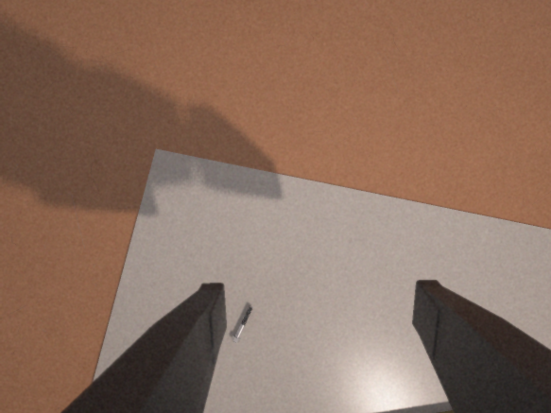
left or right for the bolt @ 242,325 left
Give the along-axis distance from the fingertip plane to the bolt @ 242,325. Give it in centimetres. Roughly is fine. about 6cm
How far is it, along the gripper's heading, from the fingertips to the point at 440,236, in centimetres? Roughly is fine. about 10cm
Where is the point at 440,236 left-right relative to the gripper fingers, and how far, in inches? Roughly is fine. 4in right
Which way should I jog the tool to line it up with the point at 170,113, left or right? left
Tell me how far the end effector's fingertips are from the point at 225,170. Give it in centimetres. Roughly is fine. about 12cm
